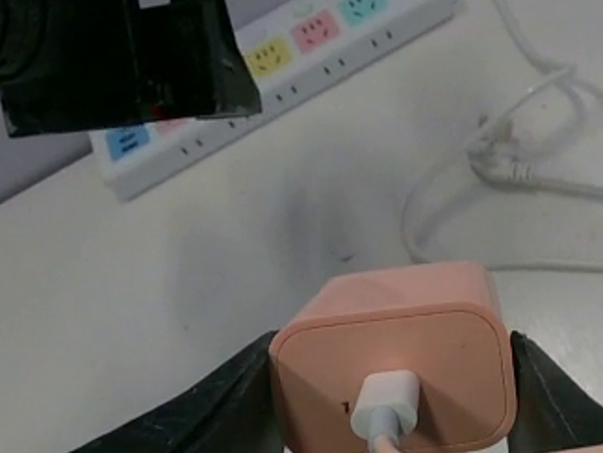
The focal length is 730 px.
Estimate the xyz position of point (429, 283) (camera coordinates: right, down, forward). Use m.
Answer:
(0.025, 0.011, 0.139)

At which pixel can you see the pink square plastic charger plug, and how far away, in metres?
(427, 329), 0.122 metres

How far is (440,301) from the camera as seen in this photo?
0.123 metres

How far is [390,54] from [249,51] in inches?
4.40

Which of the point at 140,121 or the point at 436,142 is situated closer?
the point at 140,121

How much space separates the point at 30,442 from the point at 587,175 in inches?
16.48

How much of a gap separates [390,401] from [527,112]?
420 millimetres

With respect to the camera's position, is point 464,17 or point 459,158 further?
point 464,17

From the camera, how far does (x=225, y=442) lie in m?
0.101

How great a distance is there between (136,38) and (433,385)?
0.251 m

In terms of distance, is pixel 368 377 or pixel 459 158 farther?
pixel 459 158

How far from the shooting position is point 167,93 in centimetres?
34.1

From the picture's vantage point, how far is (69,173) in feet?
2.147

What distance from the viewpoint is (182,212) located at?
579mm

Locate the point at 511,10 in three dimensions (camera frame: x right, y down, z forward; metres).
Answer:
(0.160, -0.165, 0.546)

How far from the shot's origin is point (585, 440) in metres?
0.085

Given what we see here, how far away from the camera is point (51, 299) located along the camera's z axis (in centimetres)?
59.0

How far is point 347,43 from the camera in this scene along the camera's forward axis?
1.831 ft
